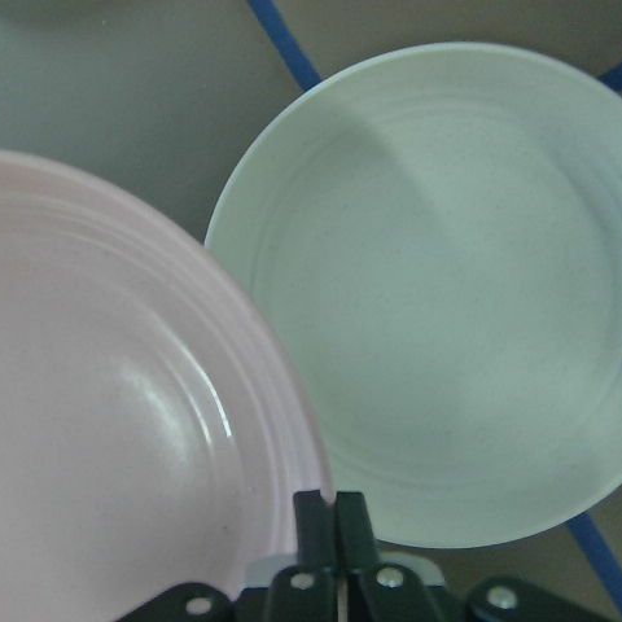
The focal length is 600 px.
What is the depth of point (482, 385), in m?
0.26
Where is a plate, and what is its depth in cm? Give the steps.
Location: (455, 230)
Endpoints: (365, 62), (601, 498)
Span in the image = √((601 - 365)² + (498 - 62)²) = 496 px
Physical span ≈ 19.6 cm
Depth = focal length · physical span / span in the image = 600 · 19.6 / 496 = 23.7 cm
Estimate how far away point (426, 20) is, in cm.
26.8
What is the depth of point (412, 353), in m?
0.27
